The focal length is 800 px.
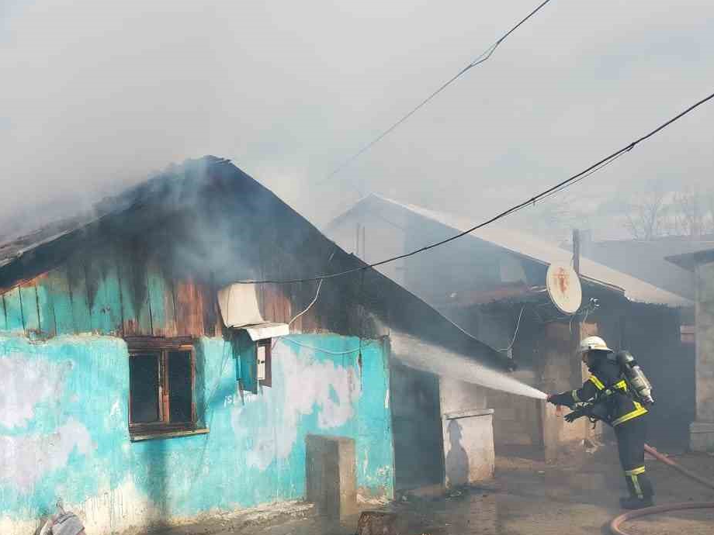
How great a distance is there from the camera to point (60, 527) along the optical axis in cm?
708

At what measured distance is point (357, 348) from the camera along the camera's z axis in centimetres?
1157

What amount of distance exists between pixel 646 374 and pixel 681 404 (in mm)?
1126

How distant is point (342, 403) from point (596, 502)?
395 centimetres

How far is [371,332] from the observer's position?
1186 cm

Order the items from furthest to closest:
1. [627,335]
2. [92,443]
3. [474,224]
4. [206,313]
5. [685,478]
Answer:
[474,224] → [627,335] → [685,478] → [206,313] → [92,443]

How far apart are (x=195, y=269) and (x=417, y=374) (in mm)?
4803

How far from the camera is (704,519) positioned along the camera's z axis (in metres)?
10.1

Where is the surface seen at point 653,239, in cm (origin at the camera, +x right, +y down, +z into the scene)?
(1458, -126, 4180)

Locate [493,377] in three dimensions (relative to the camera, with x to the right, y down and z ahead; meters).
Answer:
(2.13, 1.75, 12.77)

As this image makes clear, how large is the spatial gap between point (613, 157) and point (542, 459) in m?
9.69

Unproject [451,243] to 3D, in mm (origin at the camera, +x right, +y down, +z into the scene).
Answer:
(2475, -600, 21923)

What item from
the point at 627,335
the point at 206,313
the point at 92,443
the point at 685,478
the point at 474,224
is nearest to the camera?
the point at 92,443

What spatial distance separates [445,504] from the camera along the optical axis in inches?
452

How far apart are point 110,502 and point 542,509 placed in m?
6.05

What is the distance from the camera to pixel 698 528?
970cm

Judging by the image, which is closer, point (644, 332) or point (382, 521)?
point (382, 521)

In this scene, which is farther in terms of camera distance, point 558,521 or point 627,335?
point 627,335

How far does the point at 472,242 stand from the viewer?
21103mm

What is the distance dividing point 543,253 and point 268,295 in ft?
48.0

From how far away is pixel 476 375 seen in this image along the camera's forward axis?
12.6m

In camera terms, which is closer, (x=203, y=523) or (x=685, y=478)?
(x=203, y=523)

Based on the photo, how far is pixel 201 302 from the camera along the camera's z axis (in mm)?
9524
